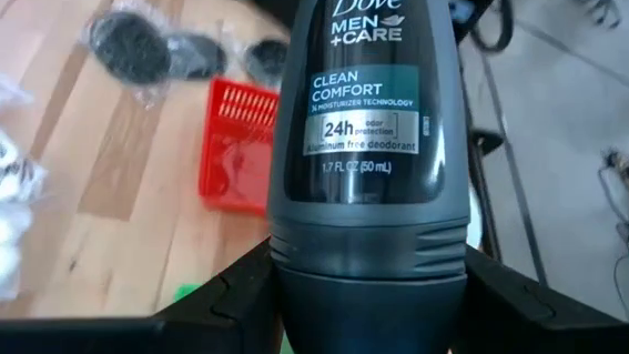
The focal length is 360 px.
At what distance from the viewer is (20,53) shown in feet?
1.272

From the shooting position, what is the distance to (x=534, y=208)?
2248 millimetres

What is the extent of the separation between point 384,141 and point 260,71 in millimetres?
477

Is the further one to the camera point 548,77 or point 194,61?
point 548,77

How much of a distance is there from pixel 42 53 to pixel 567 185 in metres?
3.002

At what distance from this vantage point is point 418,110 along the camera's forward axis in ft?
0.233

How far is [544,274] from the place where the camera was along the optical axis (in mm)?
2024

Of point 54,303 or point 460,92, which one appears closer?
point 460,92

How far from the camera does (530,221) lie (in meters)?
2.182

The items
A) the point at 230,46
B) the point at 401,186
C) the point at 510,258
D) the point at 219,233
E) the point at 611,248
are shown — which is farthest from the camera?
the point at 611,248

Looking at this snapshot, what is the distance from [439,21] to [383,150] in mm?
31

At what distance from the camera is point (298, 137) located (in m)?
0.079

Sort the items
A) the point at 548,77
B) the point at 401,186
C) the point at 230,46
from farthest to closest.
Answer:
the point at 548,77, the point at 230,46, the point at 401,186

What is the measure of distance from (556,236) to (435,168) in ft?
8.711

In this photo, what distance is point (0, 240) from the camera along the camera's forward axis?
0.289 metres

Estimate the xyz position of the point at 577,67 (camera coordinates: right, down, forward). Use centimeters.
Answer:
(264.7, -110.6, 351.8)

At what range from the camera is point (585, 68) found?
11.716 ft

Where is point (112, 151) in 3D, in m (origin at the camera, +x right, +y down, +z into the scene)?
(-0.212, -0.027, 0.384)

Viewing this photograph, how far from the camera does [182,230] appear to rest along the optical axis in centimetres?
37.9

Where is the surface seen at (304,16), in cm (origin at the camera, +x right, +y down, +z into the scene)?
(-0.2, -3.7, 8.4)

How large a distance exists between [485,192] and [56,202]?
586mm

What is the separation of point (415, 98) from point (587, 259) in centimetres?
286.3

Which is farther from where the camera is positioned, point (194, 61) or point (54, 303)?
point (194, 61)
